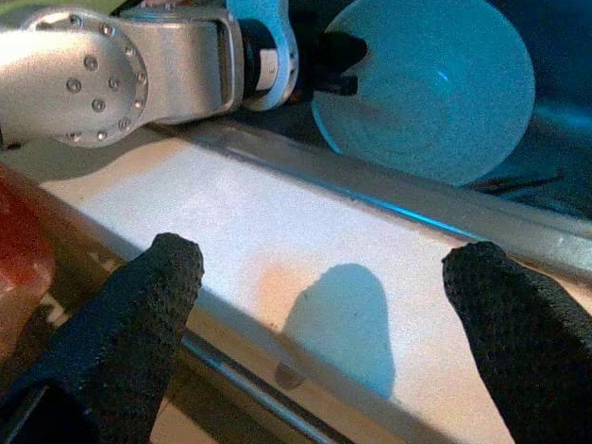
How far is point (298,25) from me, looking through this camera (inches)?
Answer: 9.6 in
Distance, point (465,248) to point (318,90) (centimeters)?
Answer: 20.7 cm
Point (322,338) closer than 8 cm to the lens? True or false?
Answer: false
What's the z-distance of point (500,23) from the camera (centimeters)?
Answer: 28.3 cm
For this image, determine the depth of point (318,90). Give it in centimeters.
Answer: 27.2 cm
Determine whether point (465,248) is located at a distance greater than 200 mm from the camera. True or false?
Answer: false
